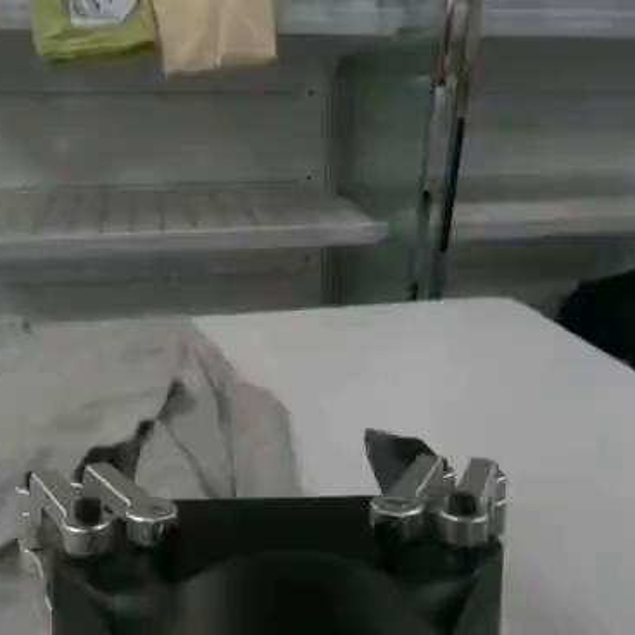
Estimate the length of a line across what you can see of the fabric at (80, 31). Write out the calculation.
Physical span ≈ 18.3 cm
Endpoints: (33, 31), (154, 31)
Apparent span = 154 − 33 = 121 px
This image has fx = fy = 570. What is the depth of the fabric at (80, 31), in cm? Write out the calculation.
Depth = focal length × physical span ÷ apparent span = 570 × 18.3 ÷ 121 = 86.2 cm
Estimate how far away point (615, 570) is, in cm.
25.8
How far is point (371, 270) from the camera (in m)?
1.239
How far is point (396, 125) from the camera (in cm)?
107.1
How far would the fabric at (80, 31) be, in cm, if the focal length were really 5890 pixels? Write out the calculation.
Depth = focal length × physical span ÷ apparent span = 5890 × 18.3 ÷ 121 = 890.8 cm
